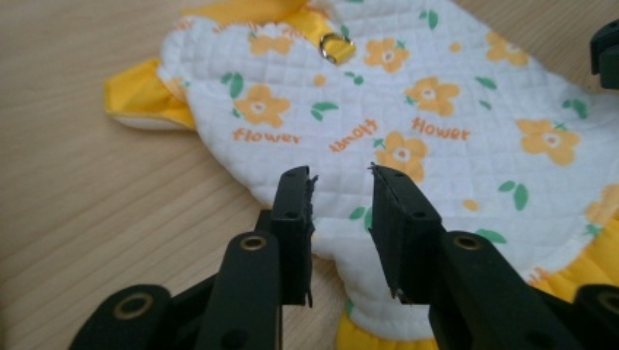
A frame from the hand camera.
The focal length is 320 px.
the white quilted hem at (343, 218) depth (from camera)	128 mm
pixel (146, 280)-to-pixel (29, 153) depth gap	31 mm
pixel (305, 96) distance from lens	169 mm
range to pixel (145, 206)	147 mm
pixel (19, 257) distance from lens	133 mm
pixel (154, 226) camera range	142 mm
line length the white quilted hem at (343, 218) to pixel (29, 153)	163 mm
